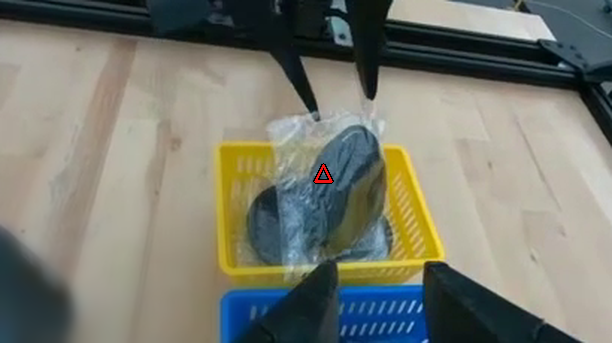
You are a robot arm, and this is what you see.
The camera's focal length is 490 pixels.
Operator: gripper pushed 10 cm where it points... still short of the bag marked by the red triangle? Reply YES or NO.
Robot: YES
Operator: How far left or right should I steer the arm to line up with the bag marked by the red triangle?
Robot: 1.6 cm to the left
